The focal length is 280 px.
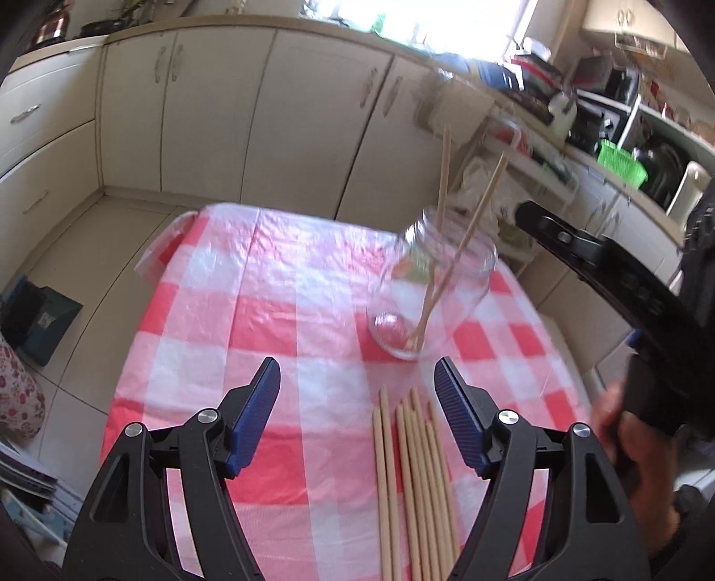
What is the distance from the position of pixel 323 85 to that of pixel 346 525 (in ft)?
3.108

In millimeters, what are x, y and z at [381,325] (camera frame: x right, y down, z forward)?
(23, 30, 242)

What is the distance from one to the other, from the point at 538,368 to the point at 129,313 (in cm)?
91.0

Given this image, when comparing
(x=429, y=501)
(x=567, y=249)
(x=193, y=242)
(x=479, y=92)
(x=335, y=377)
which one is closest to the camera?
(x=567, y=249)

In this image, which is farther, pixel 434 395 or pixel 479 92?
pixel 479 92

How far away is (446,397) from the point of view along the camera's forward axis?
0.099 metres

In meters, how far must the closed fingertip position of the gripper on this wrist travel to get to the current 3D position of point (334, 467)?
0.086

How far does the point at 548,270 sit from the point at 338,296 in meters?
0.919

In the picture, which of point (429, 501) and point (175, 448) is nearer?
point (175, 448)

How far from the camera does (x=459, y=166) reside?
31.94 inches

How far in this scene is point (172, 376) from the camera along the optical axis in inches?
6.12

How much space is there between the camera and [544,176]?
2.017ft

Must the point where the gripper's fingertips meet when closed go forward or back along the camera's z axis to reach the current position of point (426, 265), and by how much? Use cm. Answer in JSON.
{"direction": "forward", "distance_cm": 4.7}

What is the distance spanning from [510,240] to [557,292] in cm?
27.4

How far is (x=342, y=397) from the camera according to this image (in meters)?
0.195

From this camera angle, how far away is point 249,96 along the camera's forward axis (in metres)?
0.669

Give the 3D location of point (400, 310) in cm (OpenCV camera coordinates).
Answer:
(3.7, 1.6, 22.3)

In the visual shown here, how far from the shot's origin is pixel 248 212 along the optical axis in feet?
1.048

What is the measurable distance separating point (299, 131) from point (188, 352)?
82.1cm

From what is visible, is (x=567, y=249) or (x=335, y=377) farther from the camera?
(x=335, y=377)

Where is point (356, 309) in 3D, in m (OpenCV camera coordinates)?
(0.001, 0.018, 0.267)

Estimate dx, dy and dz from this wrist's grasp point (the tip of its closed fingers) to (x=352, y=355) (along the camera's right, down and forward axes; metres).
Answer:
(-0.002, 0.019, 0.097)

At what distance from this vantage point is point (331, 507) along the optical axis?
0.133 meters

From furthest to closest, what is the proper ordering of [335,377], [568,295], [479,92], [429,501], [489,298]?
[568,295], [479,92], [489,298], [335,377], [429,501]

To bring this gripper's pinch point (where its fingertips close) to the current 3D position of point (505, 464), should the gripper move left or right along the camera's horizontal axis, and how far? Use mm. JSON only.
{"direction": "right", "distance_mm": 39}

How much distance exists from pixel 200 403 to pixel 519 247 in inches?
36.73

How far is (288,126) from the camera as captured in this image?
75.6 centimetres
